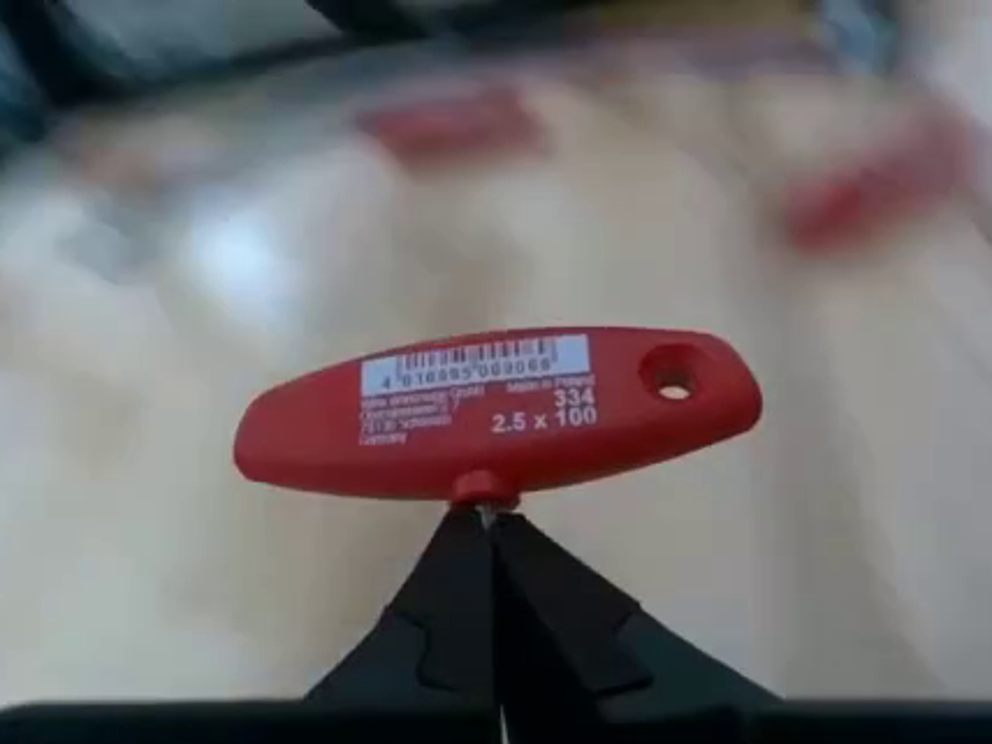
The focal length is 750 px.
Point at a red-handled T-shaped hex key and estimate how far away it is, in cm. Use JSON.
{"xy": [499, 413], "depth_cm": 10.3}
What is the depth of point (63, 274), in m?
0.392
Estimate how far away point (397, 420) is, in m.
0.109
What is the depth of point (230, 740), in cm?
3.4
